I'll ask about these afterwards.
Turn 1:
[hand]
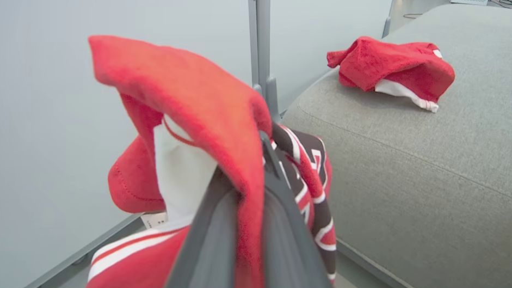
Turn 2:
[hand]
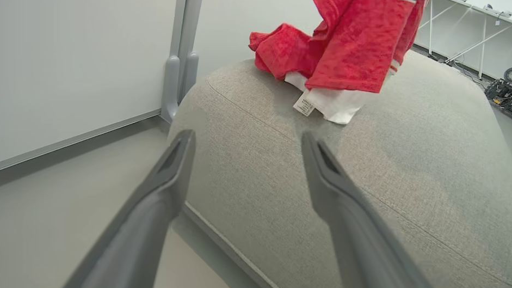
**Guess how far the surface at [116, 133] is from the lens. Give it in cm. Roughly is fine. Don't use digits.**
seventy-one centimetres

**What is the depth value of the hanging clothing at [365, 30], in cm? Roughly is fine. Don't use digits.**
twenty-six centimetres

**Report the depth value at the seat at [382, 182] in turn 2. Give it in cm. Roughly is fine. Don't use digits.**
thirty-three centimetres

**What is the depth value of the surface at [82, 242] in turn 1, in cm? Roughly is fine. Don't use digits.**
fifty-four centimetres

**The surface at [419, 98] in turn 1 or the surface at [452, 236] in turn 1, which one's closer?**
the surface at [452, 236] in turn 1

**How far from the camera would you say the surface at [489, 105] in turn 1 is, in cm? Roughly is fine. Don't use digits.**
forty centimetres

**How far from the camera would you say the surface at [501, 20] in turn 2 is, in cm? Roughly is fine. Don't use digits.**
two hundred sixty-six centimetres

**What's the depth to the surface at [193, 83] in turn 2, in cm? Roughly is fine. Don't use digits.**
seventy-seven centimetres

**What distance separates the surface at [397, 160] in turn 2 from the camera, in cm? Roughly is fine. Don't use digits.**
thirty-five centimetres

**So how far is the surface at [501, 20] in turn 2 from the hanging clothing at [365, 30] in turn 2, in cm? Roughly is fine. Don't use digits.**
three hundred sixty-one centimetres

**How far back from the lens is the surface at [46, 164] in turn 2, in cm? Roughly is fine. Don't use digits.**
fifty-six centimetres

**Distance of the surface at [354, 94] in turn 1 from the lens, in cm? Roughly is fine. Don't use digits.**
forty-seven centimetres

